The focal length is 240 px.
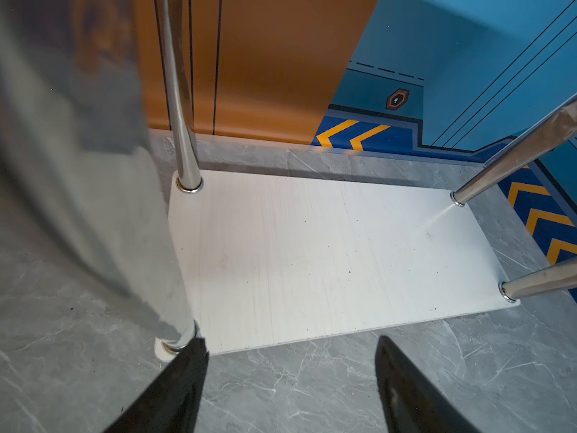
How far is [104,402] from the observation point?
0.775ft

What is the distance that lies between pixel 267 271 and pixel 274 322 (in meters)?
0.051

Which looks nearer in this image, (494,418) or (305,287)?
(305,287)

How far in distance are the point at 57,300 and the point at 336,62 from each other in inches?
18.36

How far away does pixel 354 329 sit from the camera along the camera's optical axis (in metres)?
0.272

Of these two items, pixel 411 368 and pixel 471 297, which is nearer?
pixel 411 368

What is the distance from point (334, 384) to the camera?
30.3cm

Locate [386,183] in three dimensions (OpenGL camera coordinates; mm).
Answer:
(207, 67, -511)

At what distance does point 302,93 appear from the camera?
0.420 metres

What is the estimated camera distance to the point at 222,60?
353mm

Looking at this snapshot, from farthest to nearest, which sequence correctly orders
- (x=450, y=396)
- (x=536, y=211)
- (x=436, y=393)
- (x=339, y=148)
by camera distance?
(x=536, y=211) > (x=339, y=148) > (x=450, y=396) > (x=436, y=393)

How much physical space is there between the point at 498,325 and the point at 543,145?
0.935ft

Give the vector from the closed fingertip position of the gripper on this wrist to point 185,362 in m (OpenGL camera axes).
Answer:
(-0.033, 0.005, 0.015)

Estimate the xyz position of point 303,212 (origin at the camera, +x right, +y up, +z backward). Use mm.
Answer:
(20, 6, -328)

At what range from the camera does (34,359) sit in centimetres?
23.6

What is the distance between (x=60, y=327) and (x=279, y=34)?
418 millimetres

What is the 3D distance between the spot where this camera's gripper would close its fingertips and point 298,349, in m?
0.240

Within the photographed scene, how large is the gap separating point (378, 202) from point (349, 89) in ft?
0.662

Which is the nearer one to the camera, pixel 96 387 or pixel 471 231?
pixel 96 387

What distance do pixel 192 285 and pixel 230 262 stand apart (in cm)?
4.3

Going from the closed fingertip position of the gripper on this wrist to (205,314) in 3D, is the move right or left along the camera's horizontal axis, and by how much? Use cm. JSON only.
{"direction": "left", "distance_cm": 8.1}

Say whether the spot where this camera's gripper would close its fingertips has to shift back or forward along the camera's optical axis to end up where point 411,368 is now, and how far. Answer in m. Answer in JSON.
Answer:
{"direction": "back", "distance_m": 0.021}

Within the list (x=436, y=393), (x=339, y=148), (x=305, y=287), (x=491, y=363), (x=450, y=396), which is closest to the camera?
(x=436, y=393)

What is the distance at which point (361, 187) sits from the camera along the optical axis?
38.3cm

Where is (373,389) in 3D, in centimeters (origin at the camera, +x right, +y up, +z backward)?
(10.9, -20.7, -31.3)

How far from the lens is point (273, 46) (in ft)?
1.140

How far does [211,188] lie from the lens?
0.303 m
